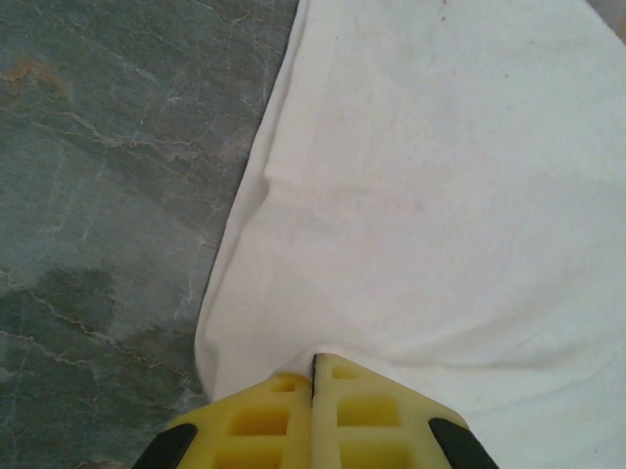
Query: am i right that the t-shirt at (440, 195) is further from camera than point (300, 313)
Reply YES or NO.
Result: YES.
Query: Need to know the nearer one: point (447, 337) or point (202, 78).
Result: Point (202, 78).
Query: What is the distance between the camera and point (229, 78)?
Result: Approximately 17.1 centimetres.
